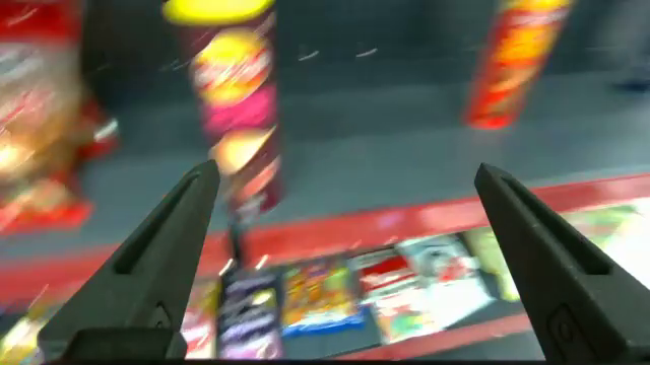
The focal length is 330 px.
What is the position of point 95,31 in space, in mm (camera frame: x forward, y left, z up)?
(473, 324, 225)

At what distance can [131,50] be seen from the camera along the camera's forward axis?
49.6 cm

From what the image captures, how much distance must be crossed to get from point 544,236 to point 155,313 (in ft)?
0.332

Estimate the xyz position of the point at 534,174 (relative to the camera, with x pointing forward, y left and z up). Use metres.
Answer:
(0.424, -0.272, 0.019)

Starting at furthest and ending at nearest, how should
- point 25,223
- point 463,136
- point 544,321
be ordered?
point 463,136 → point 25,223 → point 544,321

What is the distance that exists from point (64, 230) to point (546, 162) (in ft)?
1.906

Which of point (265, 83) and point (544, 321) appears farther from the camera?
point (265, 83)

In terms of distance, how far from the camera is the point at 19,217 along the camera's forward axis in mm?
341

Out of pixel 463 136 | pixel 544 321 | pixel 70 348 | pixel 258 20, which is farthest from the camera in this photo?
pixel 463 136

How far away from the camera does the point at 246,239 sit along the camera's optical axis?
0.346 m

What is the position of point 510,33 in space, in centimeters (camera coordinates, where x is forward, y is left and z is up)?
(44.0, -25.0, 20.8)

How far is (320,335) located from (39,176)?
53.6cm

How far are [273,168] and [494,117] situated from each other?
36.1 cm

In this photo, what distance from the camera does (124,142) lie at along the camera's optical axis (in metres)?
0.456

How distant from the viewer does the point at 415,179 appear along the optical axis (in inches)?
16.15

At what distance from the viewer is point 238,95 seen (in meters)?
0.271

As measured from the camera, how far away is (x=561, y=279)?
0.266 feet

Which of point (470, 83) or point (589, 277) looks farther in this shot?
point (470, 83)

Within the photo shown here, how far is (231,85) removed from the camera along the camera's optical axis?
0.265 meters

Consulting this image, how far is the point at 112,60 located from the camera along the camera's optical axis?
499 mm

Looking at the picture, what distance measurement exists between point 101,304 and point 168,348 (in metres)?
0.020

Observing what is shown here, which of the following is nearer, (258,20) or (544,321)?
(544,321)

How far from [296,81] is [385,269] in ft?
1.468
